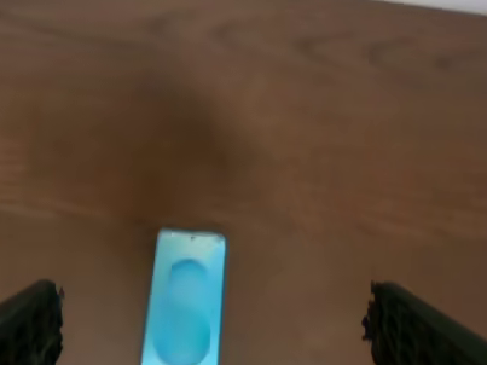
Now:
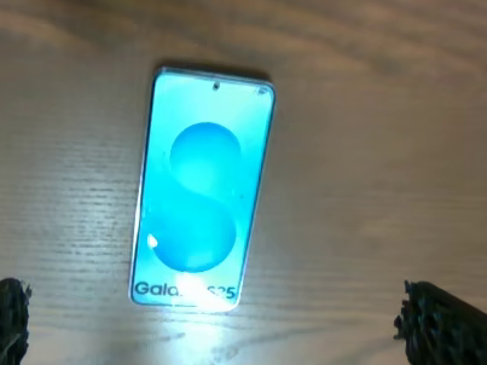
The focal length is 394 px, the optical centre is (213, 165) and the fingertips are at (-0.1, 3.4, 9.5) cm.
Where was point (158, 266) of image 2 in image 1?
out of view
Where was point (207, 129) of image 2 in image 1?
[188, 264]
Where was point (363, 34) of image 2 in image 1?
[275, 208]
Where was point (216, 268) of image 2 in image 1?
out of view
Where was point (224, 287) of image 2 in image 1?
out of view
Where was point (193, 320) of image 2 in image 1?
out of view
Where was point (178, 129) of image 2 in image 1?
[171, 264]
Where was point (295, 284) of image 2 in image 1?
out of view
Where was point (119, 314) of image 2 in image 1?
out of view
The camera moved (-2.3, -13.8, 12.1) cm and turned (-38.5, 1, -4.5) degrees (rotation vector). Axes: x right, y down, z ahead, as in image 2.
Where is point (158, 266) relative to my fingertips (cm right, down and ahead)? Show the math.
Same point in image 1: out of view, so can't triangulate
Depth: about 23.9 cm
Right of the camera = (x - centre x) * depth / focal length = (158 - 213) * 23.9 / 394 = -3.3 cm
Down from the camera = (y - centre y) * depth / focal length = (266 - 165) * 23.9 / 394 = 6.1 cm
Offset = (right, down, depth) - fingertips = (-3.3, 6.1, 23.9) - (-0.1, 3.4, 9.5) = (-3.2, 2.7, 14.4) cm
Between the fingers? no
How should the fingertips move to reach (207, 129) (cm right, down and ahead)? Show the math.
Same point in image 1: (188, 264)
Lens distortion: small
With the camera's turn undone = (188, 264) rotated by (38.5, -1, 4.5) degrees = (182, -16)
Parallax in y = -16 - 129 = -145 px
Pixels from centre = -16 - 165 = -181 px
Depth = (focal length * move down - pixels from centre * move ahead) / parallax = (394 * (-13.8) - (-181) * 12.1) / (-145) = (-5437.2 - (-2190.1)) / (-145) = -3247.1 / (-145) = 22.4 cm
Right of the camera = (x - centre x) * depth / focal length = (207 - 213) * 22.4 / 394 = -0.3 cm
Down from the camera = (y - centre y) * depth / focal length = (129 - 165) * 22.4 / 394 = -2.0 cm
Offset = (right, down, depth) - fingertips = (-0.3, -2.0, 22.4) - (-0.1, 3.4, 9.5) = (-0.2, -5.4, 12.9) cm
Between the fingers? no
